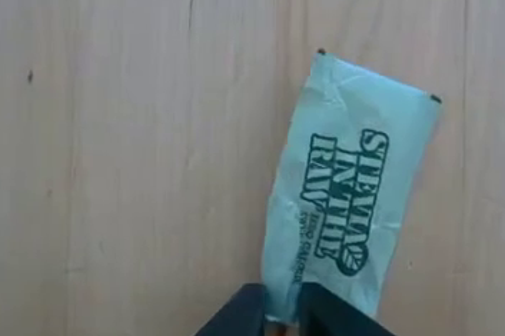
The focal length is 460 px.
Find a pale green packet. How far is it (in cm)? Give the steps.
Pixel: (364, 117)
Edges: (313, 280), (378, 74)
Span in pixels = √((378 − 313)² + (280 − 74)²) = 216 px
Real span ≈ 4.4 cm
Depth = focal length × real span / span in pixels = 460 × 4.4 / 216 = 9.4 cm
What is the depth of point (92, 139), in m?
0.102
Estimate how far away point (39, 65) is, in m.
0.102
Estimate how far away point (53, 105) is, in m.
0.102
